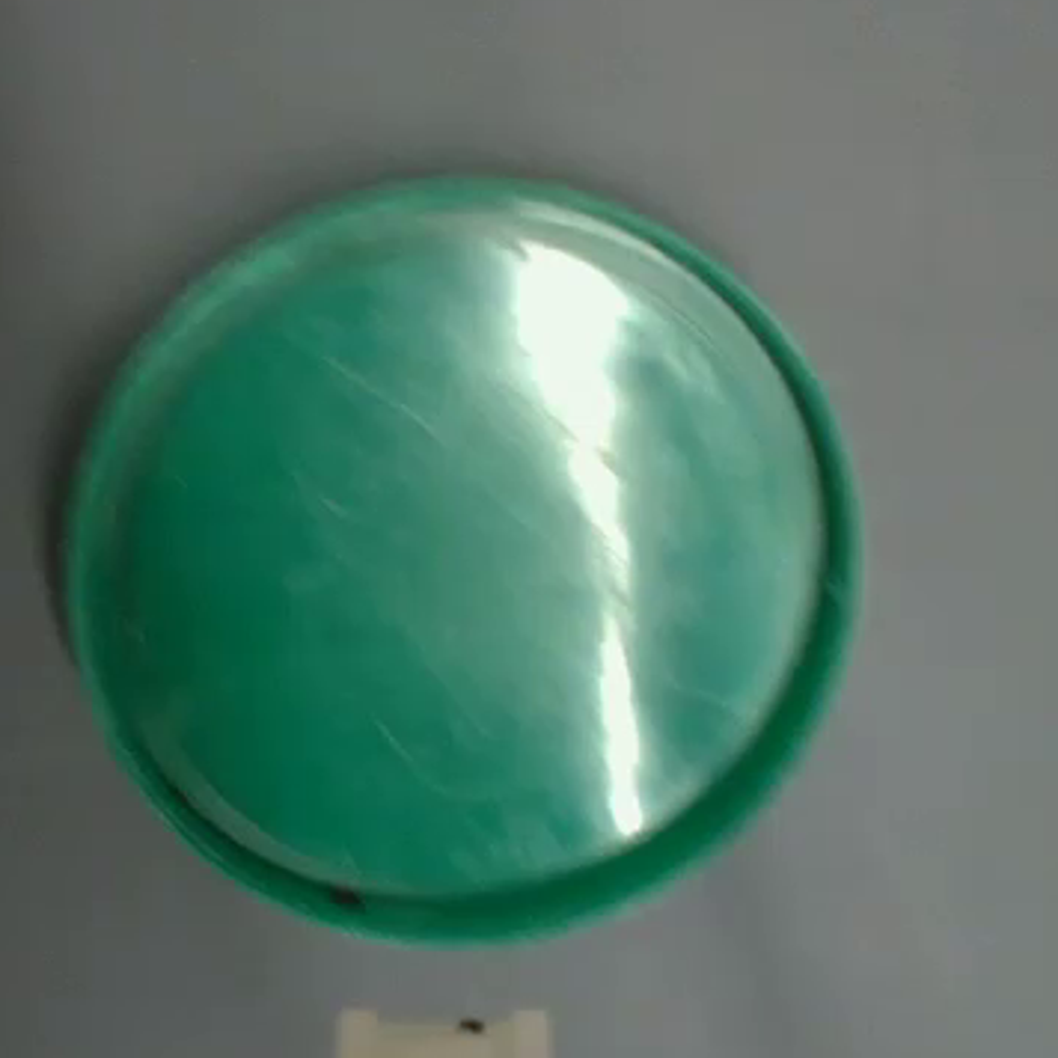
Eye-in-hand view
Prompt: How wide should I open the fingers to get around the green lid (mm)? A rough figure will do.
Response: 86 mm

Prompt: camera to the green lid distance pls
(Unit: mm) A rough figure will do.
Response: 199 mm

